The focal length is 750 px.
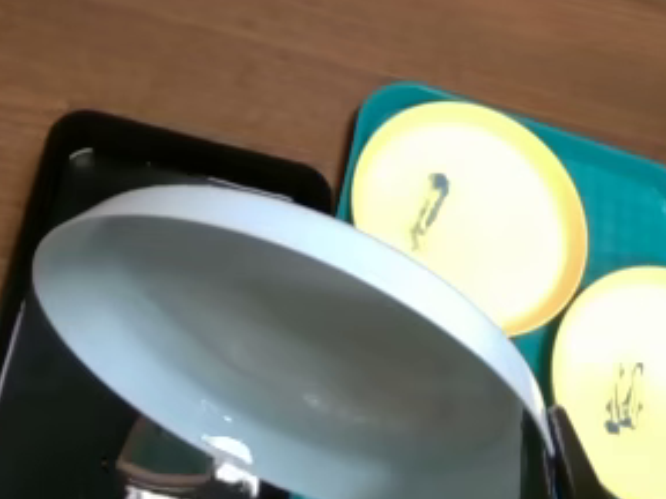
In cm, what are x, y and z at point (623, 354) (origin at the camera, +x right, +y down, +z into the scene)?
(21.5, 7.8, 55.8)

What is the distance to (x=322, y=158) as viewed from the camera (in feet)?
1.83

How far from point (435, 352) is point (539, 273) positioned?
0.36 metres

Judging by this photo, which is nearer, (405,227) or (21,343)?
(21,343)

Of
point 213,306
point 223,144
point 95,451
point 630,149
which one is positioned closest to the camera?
point 213,306

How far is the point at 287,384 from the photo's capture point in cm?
28.8

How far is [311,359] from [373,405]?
31 mm

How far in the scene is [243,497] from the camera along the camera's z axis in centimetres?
45.6

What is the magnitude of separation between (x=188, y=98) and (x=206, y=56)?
40mm

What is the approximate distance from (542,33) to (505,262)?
23.0 cm

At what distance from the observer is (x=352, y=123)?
577 millimetres

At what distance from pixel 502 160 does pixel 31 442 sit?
0.39 m

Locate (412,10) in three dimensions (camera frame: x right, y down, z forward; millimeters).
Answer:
(66, -200, 633)

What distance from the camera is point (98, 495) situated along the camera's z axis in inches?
17.08

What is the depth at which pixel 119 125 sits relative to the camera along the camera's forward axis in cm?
50.4

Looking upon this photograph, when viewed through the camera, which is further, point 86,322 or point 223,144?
point 223,144

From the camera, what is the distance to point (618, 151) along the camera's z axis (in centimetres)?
62.0

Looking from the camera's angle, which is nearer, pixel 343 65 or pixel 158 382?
pixel 158 382

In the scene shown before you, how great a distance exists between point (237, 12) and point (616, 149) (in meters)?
0.33

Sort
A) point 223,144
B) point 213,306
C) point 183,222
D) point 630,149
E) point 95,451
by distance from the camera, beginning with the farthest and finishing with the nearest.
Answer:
1. point 630,149
2. point 223,144
3. point 95,451
4. point 213,306
5. point 183,222

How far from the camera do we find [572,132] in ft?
2.07

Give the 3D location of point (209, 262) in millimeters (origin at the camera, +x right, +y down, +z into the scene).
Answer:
(-38, 4, 233)

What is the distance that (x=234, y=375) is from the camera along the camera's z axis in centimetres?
29.2
